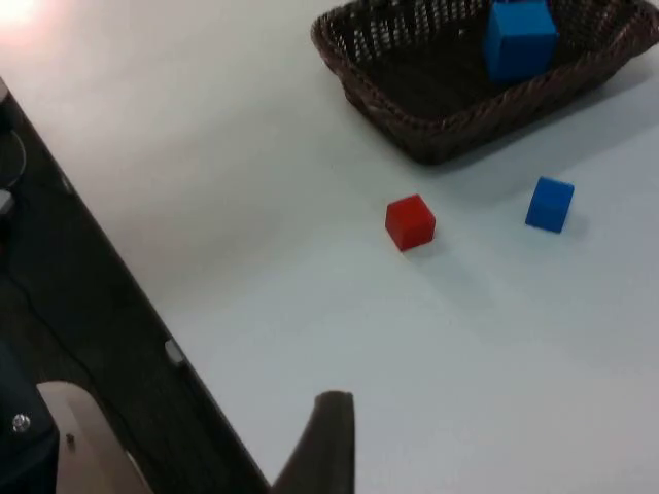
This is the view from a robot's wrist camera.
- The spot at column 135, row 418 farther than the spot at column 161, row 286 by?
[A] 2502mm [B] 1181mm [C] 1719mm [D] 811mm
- [D]
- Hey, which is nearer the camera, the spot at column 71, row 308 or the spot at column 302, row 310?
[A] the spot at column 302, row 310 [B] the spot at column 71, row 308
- [A]
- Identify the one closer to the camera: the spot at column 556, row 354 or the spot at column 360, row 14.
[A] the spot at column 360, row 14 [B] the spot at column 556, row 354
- [B]
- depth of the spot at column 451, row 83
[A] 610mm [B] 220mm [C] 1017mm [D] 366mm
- [A]
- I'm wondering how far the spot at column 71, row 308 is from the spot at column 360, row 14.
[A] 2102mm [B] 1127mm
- [B]
